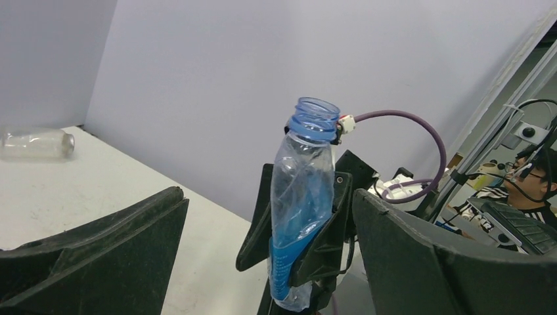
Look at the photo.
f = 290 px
Which one is closer to the lens, the blue bottle near <302, 197> or point <148, 184>, in this image?
the blue bottle near <302, 197>
point <274, 290> vs point <509, 25>, which is further away
point <509, 25>
What's the depth to point <223, 58>?
about 78.1 cm
What's the distance from my viewpoint to point <401, 73>?
about 75.4 cm
Need depth of point <234, 170> from the camera.
about 86.8 cm
